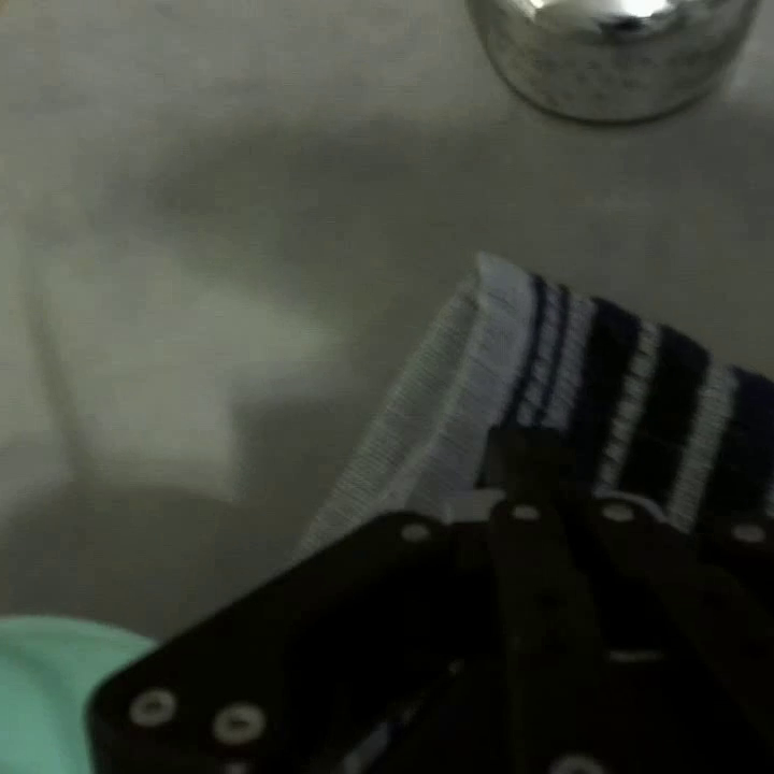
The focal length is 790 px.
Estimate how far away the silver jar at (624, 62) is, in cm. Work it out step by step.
Real size ≈ 7.2 cm
Endpoints: (490, 62), (731, 62)
Size in pixels = 731 − 490 = 241 px
Distance = focal length × real size / size in pixels = 790 × 7.2 / 241 = 23.6 cm
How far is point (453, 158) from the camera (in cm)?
25.5
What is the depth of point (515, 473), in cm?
14.4
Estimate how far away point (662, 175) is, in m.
0.24
